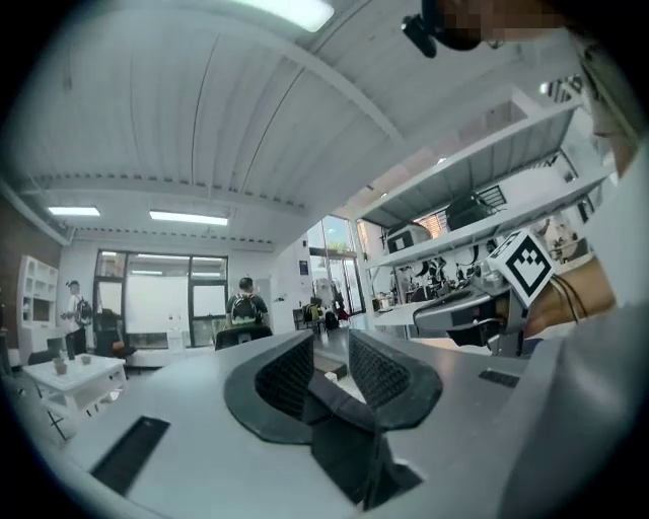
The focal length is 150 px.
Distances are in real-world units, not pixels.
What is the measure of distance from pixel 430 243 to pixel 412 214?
72.8cm

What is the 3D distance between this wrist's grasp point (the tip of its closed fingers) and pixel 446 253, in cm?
155.1

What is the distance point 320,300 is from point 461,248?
427.3cm

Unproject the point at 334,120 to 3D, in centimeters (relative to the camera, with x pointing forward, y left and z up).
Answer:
(128.5, -5.4, 144.7)

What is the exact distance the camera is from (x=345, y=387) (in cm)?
163.3

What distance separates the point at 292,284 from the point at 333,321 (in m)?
1.714

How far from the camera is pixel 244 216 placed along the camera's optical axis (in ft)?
9.187

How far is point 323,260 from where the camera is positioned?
5.699 meters

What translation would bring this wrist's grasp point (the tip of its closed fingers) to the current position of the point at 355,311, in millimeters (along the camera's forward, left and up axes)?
(6127, -1114, -2239)

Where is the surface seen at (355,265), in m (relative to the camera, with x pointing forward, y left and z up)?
(6.961, -1.218, -0.336)

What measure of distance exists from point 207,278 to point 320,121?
4.141 metres

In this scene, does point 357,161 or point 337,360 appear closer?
point 357,161

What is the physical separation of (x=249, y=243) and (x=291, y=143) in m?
3.177

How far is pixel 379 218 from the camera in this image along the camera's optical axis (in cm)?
140.5

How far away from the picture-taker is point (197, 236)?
3.134 metres

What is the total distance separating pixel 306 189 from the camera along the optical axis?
236.4 centimetres

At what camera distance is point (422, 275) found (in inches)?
56.31

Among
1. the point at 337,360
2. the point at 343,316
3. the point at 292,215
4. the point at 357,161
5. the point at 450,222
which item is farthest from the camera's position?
the point at 343,316

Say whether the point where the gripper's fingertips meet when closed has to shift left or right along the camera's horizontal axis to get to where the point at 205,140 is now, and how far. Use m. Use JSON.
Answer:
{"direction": "left", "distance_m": 1.361}

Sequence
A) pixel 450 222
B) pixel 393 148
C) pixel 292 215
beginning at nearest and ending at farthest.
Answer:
pixel 450 222 < pixel 393 148 < pixel 292 215

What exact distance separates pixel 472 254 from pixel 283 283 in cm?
420.4

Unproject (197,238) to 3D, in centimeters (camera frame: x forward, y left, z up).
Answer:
(313.6, 330.4, 48.0)

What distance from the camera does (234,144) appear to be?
52.43 inches

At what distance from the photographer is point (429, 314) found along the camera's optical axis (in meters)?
0.190

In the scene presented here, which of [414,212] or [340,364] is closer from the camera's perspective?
[414,212]

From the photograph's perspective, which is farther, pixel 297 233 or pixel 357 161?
pixel 297 233

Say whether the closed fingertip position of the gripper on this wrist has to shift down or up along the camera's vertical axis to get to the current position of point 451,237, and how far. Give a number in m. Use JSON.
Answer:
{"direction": "up", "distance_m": 0.164}
